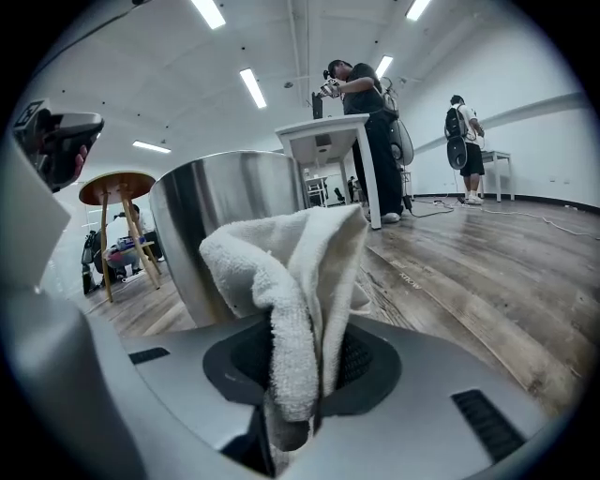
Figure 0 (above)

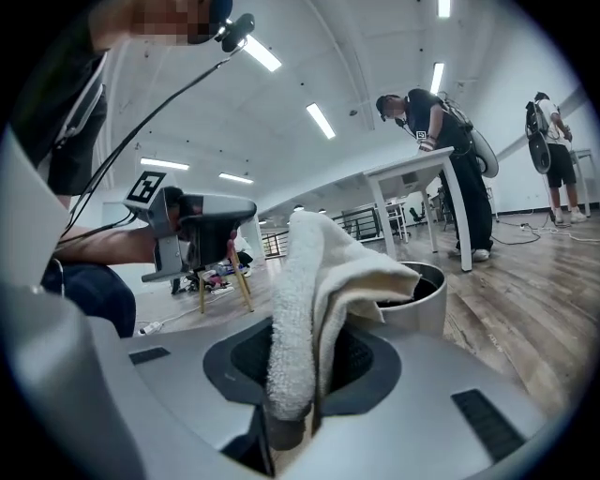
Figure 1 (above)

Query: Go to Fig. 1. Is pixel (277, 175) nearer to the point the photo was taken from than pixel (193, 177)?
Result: no
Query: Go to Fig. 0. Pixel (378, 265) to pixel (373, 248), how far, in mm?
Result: 173
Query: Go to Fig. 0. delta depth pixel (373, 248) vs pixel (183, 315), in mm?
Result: 256
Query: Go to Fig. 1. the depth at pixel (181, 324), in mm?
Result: 730
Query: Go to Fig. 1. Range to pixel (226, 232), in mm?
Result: 202
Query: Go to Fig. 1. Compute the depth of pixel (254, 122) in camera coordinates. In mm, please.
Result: 2961
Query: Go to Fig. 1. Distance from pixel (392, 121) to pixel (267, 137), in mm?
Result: 3866
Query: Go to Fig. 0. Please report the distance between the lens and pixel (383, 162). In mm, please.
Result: 939
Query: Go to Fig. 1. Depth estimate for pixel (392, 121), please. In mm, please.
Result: 3096
